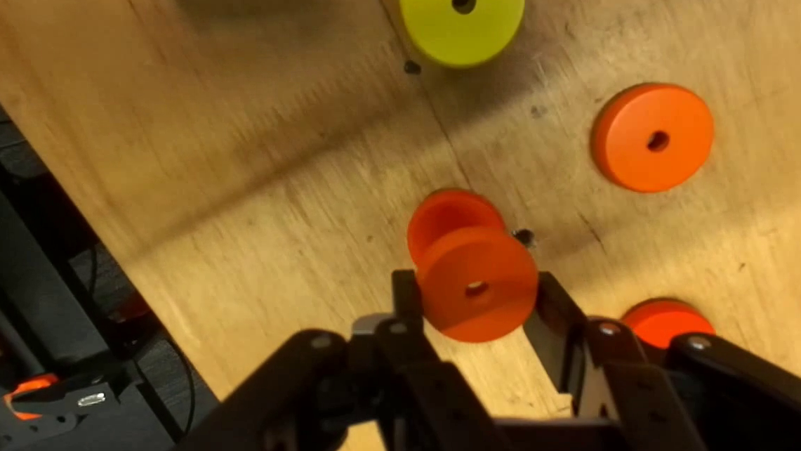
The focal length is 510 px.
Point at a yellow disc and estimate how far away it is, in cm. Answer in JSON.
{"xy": [462, 23], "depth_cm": 15.5}
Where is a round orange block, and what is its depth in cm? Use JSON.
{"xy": [477, 284], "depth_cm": 15.6}
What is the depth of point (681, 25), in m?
0.170
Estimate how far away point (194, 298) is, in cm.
21.5
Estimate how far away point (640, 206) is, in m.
0.191
